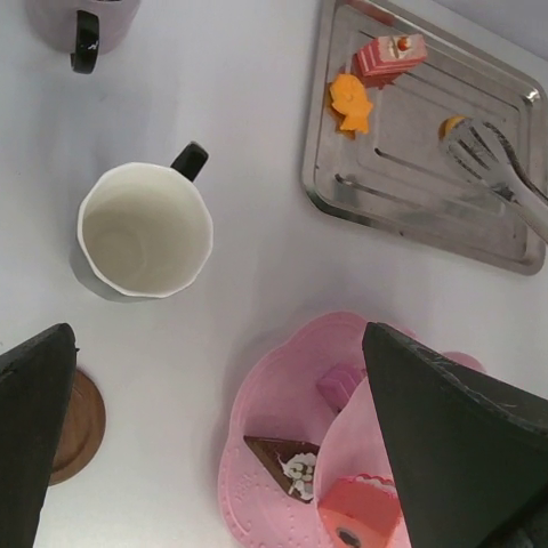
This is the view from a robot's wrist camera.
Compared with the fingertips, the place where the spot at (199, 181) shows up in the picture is higher.
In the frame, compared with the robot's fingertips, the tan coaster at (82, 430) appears lower.
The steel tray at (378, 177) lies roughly 41.9 cm from the fingertips.
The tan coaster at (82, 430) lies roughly 26.5 cm from the fingertips.
